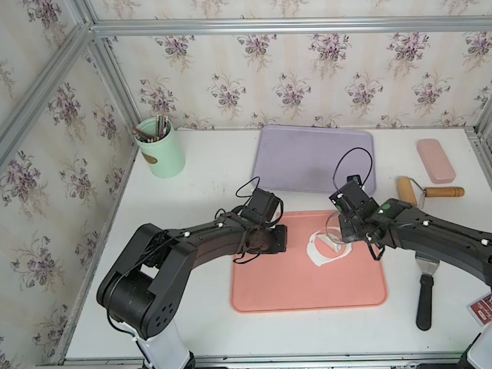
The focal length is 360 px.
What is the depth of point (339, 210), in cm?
72.6
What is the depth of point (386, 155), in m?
1.155
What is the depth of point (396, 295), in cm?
86.3
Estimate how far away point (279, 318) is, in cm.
83.8
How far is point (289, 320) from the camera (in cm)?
83.9
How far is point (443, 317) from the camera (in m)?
0.840
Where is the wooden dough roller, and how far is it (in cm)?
(429, 191), 104.0 cm
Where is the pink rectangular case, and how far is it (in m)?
(439, 167), 1.108 m
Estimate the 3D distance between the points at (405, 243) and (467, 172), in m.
0.626
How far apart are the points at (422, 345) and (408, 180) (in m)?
0.446
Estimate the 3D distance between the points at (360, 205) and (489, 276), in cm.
27.1
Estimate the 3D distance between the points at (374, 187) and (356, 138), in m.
0.213
